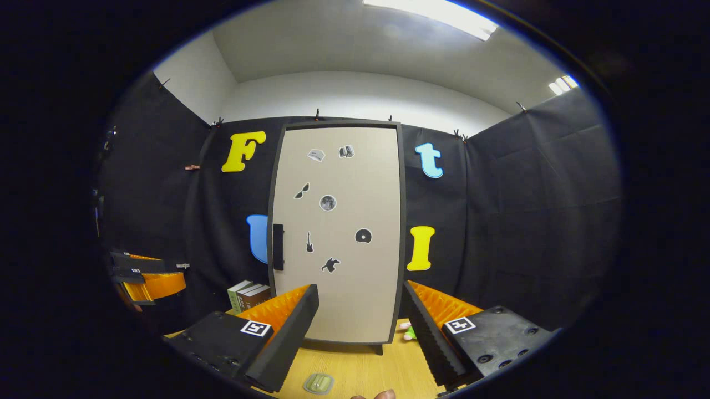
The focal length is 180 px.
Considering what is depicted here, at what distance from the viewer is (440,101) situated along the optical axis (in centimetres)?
133.8

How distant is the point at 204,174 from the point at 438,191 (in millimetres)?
1333

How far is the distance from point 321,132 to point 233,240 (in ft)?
2.53

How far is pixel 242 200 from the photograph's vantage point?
31.37 inches

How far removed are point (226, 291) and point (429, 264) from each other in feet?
3.83

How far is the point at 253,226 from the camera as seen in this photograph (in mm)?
702

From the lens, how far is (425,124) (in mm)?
1374

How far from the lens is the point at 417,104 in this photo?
1345mm

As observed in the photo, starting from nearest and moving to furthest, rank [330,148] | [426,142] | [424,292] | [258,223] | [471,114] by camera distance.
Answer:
[424,292] → [330,148] → [258,223] → [426,142] → [471,114]

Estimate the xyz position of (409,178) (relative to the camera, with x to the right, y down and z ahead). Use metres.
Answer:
(0.286, -0.150, 0.910)

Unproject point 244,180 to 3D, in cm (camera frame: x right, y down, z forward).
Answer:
(-59.5, -14.1, 81.6)

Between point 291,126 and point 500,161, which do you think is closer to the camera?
point 291,126

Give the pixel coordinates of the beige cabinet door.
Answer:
(339, 233)

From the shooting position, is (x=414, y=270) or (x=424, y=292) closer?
(x=424, y=292)

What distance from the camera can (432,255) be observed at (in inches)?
34.45

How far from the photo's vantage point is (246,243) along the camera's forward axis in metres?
0.77

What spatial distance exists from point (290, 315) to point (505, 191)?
3.483 feet

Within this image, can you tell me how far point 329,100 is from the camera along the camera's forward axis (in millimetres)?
1134
